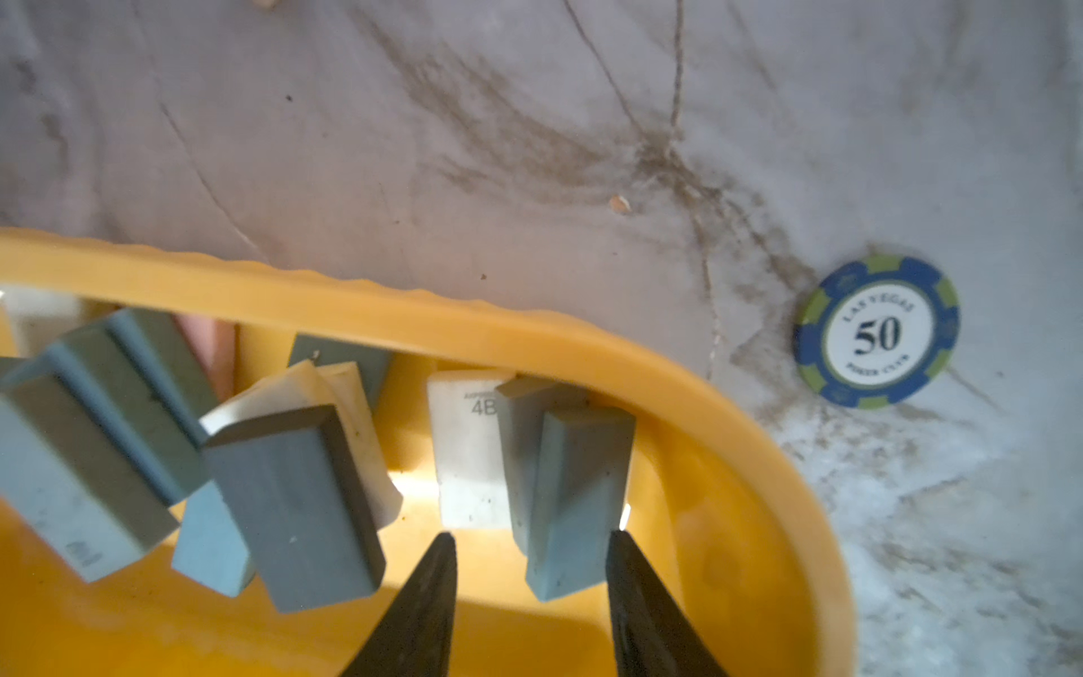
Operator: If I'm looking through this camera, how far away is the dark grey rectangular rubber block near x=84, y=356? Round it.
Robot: ~9 cm
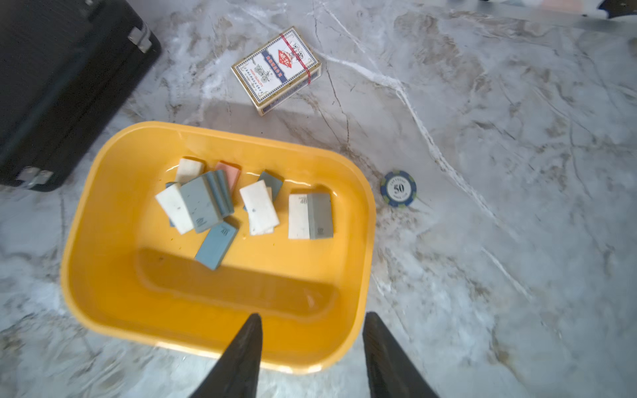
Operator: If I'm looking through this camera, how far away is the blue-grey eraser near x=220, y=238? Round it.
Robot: ~23 cm
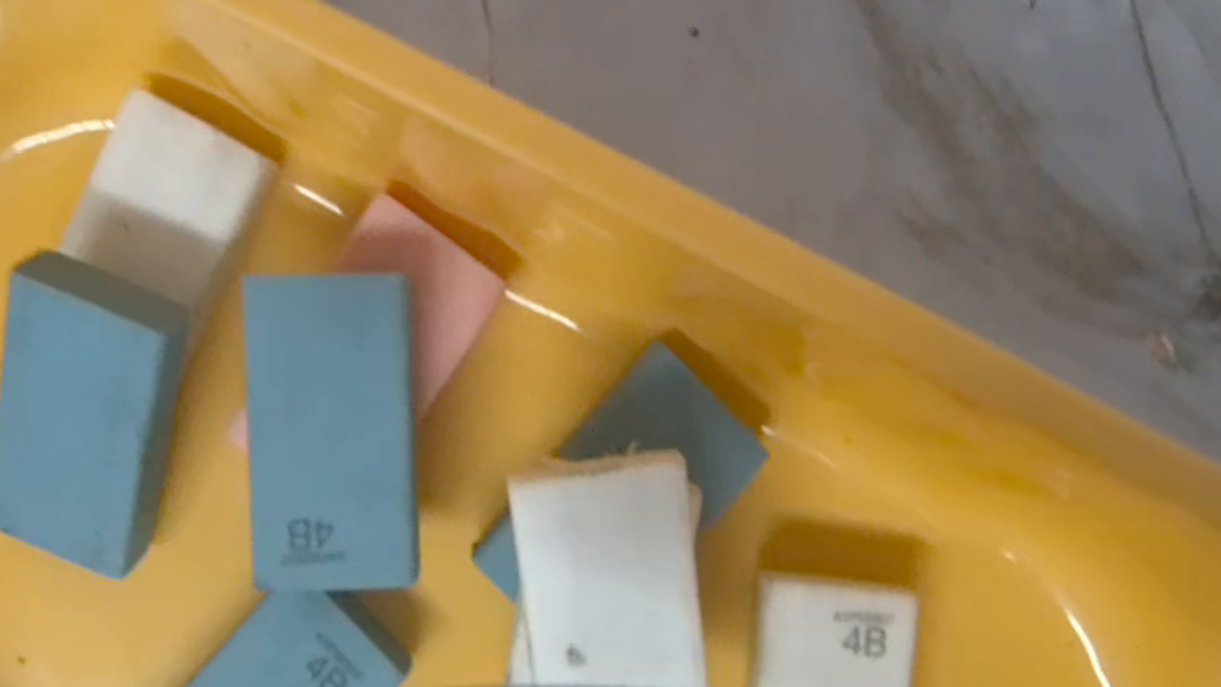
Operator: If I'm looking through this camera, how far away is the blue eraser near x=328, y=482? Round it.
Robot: ~16 cm
